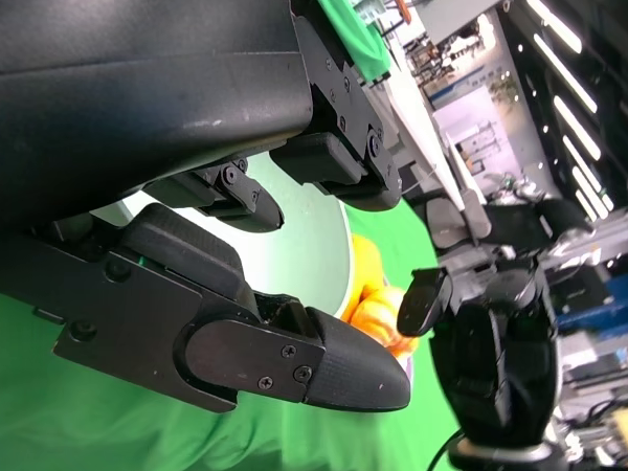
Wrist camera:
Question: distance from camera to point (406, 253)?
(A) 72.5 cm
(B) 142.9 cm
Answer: A

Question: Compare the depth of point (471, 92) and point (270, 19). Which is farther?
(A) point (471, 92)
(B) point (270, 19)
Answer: A

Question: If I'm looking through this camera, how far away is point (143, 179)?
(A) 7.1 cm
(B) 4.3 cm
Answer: A

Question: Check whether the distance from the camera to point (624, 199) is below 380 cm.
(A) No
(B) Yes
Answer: A

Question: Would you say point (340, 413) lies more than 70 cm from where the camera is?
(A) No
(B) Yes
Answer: A

